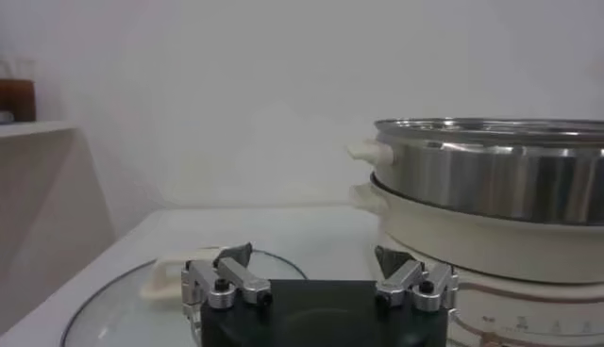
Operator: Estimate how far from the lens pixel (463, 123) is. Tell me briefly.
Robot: Somewhere near 47.4 centimetres.
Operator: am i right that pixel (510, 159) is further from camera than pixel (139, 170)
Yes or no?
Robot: No
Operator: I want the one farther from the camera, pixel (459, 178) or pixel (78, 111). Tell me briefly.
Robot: Pixel (78, 111) lies farther out.
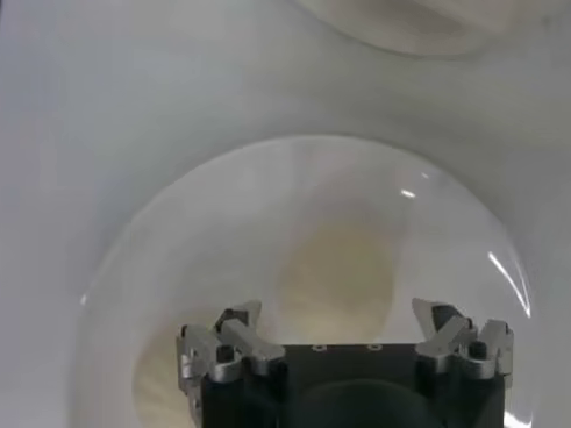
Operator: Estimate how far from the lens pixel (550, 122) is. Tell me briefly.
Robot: Somewhere near 27.1 centimetres.
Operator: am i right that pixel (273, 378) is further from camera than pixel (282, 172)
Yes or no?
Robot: No
